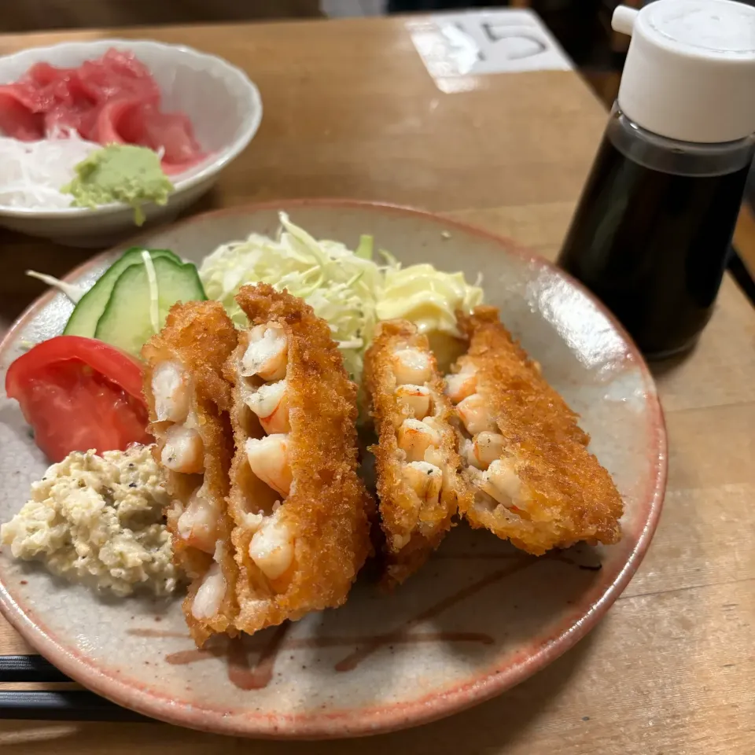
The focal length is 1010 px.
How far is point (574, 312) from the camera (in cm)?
33.4
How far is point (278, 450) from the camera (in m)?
0.26
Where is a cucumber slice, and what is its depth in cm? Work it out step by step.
Position in the image: (104, 292)
Edge pixels: (63, 334), (149, 249)
Apparent size = sqrt((149 - 63)^2 + (334 - 249)^2) = 121 px
True size: about 3.9 cm
Distance from the camera = focal length * true size / apparent size = 1010 * 3.9 / 121 = 32.6 cm
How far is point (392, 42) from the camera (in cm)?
52.1
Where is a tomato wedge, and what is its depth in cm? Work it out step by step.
Position in the image: (79, 395)
Edge pixels: (9, 367), (145, 422)
Apparent size = sqrt((145 - 9)^2 + (422 - 367)^2) = 147 px
True size: about 4.3 cm
Distance from the camera = focal length * true size / apparent size = 1010 * 4.3 / 147 = 29.5 cm
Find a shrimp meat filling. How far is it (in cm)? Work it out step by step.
Position in the image: (272, 547)
Edge pixels: (272, 514), (273, 579)
Apparent size = sqrt((273 - 272)^2 + (579 - 514)^2) = 65 px
True size: about 1.6 cm
Distance from the camera = focal length * true size / apparent size = 1010 * 1.6 / 65 = 24.9 cm
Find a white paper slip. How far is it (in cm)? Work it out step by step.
Position in the image: (485, 46)
Edge pixels: (414, 46), (559, 45)
Apparent size = sqrt((559 - 414)^2 + (46 - 45)^2) = 145 px
True size: about 7.5 cm
Distance from the camera = focal length * true size / apparent size = 1010 * 7.5 / 145 = 52.2 cm
